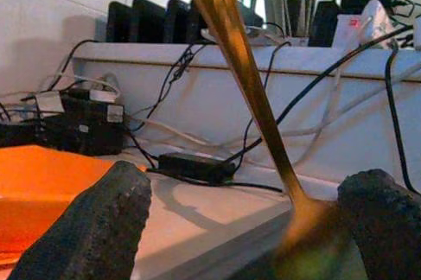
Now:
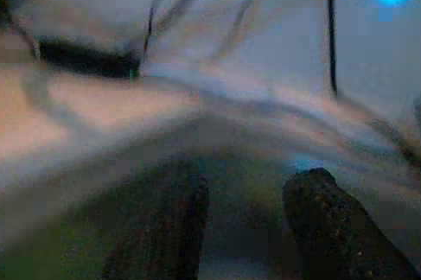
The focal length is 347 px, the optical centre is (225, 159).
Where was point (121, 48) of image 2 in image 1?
[221, 161]
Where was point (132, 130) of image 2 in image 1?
[242, 225]
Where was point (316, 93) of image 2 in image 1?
hidden
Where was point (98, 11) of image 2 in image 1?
[202, 133]
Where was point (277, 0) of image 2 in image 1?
[347, 116]
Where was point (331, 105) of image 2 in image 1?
hidden
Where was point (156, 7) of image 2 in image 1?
[249, 127]
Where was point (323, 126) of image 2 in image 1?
hidden
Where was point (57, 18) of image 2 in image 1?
[169, 140]
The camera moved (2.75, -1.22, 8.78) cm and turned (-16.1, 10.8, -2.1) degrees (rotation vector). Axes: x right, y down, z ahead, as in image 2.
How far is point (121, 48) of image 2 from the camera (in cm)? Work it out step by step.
In image 1: (221, 161)
Lens distortion: small
Without the rotation = (221, 161) rotated by (16.1, -10.8, 2.1) degrees = (155, 58)
Shift in x = 155 - 121 = 34 px
Pixels from centre = 155 - 225 = -70 px
Depth = (focal length * move right - pixels from centre * move ahead) / shift = (347 * 2.75 - (-70) * 8.78) / 34 = (954.25 - (-614.6)) / 34 = 1568.85 / 34 = 46.1 cm
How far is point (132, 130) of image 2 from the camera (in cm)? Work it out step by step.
In image 1: (242, 225)
Lens distortion: small
Without the rotation = (242, 225) rotated by (16.1, -10.8, 2.1) degrees = (175, 126)
Shift in x = 175 - 132 = 43 px
Pixels from centre = 175 - 225 = -50 px
Depth = (focal length * move right - pixels from centre * move ahead) / shift = (347 * 2.75 - (-50) * 8.78) / 43 = (954.25 - (-439)) / 43 = 1393.25 / 43 = 32.4 cm
